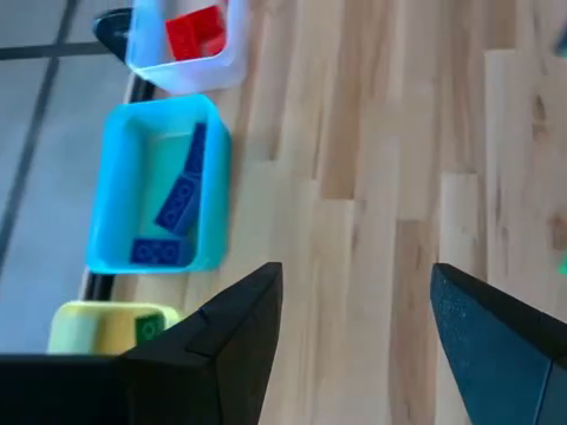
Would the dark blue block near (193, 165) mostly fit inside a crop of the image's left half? Yes.
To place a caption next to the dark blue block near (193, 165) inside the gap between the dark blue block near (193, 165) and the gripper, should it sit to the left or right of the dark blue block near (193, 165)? Right.
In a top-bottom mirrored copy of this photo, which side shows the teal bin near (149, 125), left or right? Left.
